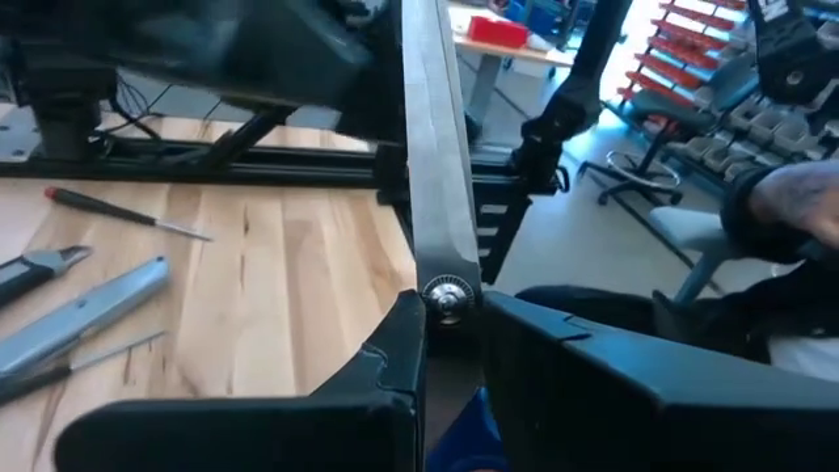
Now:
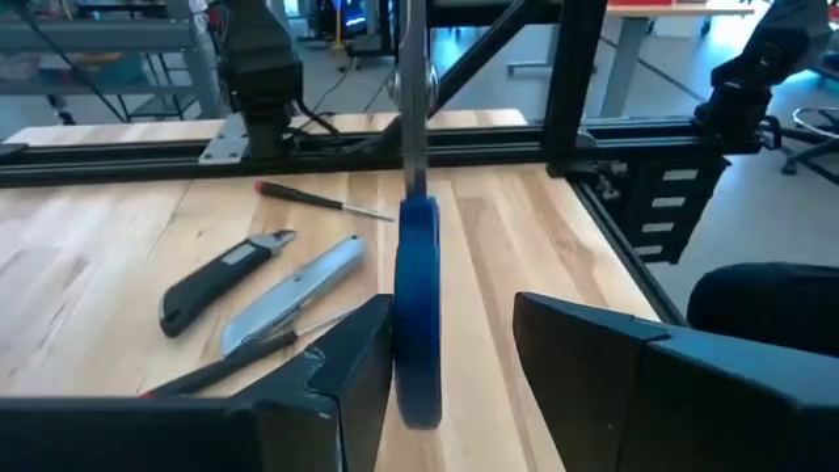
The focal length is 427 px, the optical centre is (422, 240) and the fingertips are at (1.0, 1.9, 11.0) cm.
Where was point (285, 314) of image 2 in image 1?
[56, 345]
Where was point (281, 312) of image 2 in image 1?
[51, 344]
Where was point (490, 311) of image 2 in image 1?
[296, 339]
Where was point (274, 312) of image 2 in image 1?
[42, 344]
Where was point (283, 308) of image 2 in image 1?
[55, 339]
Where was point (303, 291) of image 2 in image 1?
[86, 319]
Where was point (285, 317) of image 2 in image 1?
[56, 350]
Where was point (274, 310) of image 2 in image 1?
[43, 341]
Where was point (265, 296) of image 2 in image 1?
[33, 326]
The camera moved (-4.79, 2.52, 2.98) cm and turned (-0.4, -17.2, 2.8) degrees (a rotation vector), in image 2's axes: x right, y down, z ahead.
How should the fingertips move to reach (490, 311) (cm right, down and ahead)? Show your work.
In image 1: (296, 339)
Lens distortion: small
With the camera's turn undone = (296, 339) rotated by (0.4, 17.2, -2.8) degrees = (432, 335)
Parallax in x = 432 - 490 = -58 px
Pixels from centre = 432 - 422 = 10 px
Depth = (focal length × move right - pixels from centre × move ahead) / parallax = (427 × (-4.79) - 10 × 2.98) / (-58) = (-2045.33 - 29.8) / (-58) = -2075.13 / (-58) = 35.8 cm
Right of the camera = (x - centre x) × depth / focal length = (490 - 422) × 35.8 / 427 = 5.7 cm
Down from the camera = (y - centre y) × depth / focal length = (311 - 240) × 35.8 / 427 = 6.0 cm
From the fingertips = (right, down, depth) - fingertips = (5.7, 6.0, 35.8) - (1.0, 1.9, 11.0) = (4.7, 4.1, 24.8) cm
Between the fingers? no
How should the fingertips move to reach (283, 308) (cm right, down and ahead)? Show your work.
In image 1: (55, 339)
Lens distortion: too large to triangulate
Depth ≈ 33.3 cm
Right of the camera = (x - centre x) × depth / focal length = (283 - 422) × 33.3 / 427 = -10.8 cm
Down from the camera = (y - centre y) × depth / focal length = (308 - 240) × 33.3 / 427 = 5.3 cm
From the fingertips = (right, down, depth) - fingertips = (-10.8, 5.3, 33.3) - (1.0, 1.9, 11.0) = (-11.8, 3.4, 22.3) cm
Between the fingers? no
